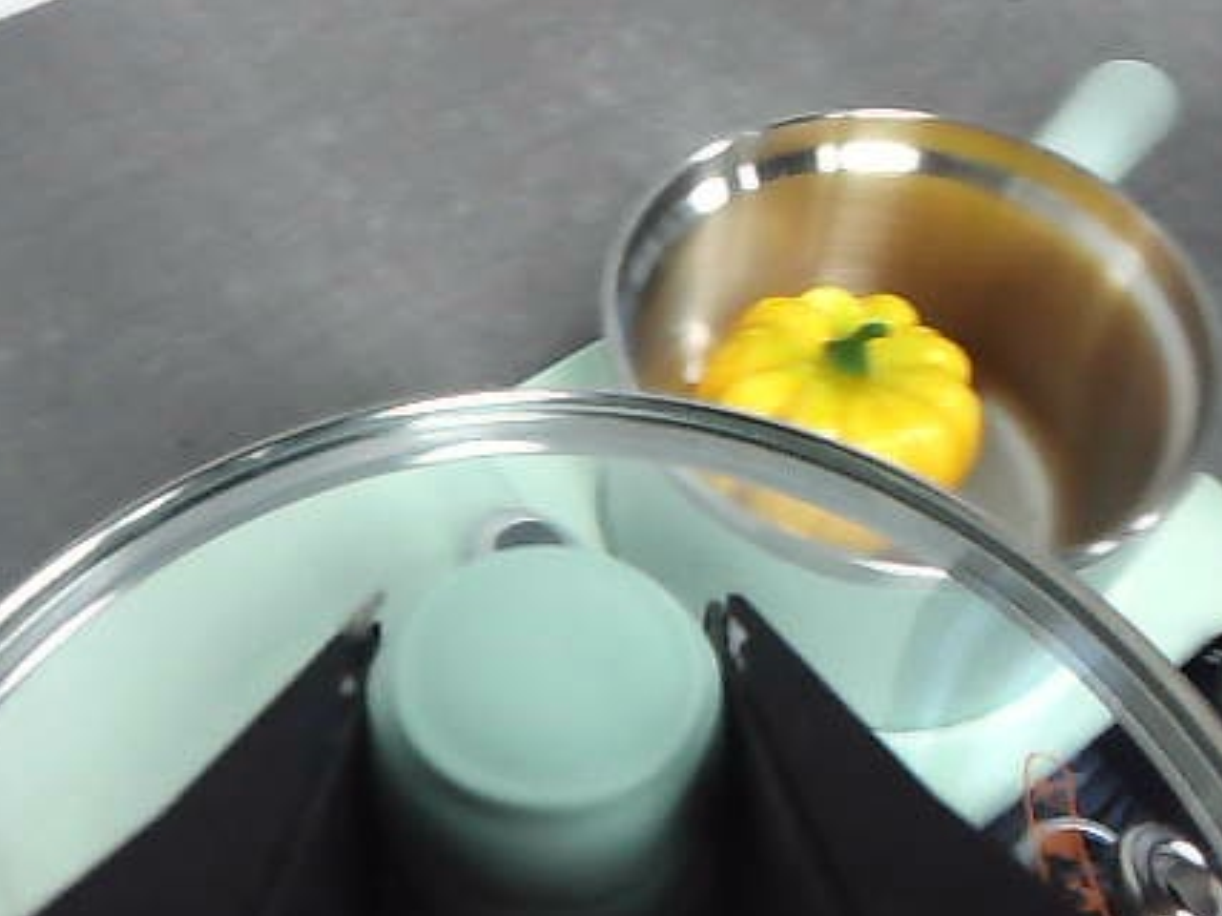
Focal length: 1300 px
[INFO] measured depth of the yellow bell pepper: 360 mm
